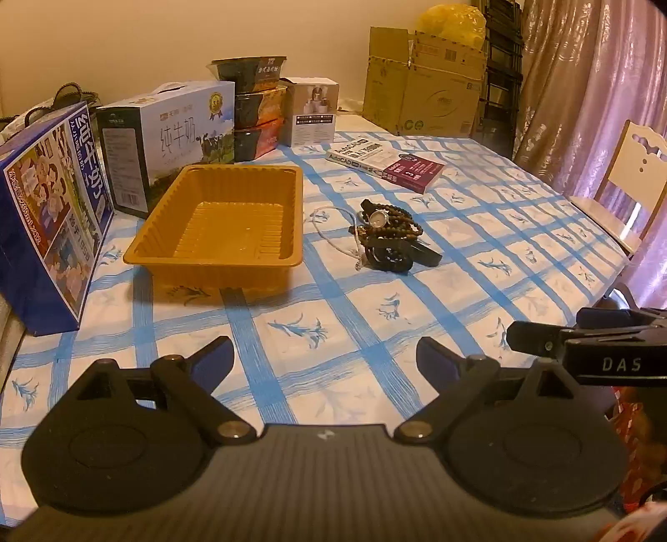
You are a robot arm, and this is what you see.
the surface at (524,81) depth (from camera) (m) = 1.49
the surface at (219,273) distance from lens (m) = 0.35
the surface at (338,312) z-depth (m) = 0.37
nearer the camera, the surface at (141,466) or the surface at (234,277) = surface at (141,466)
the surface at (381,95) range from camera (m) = 1.05
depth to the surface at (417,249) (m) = 0.45
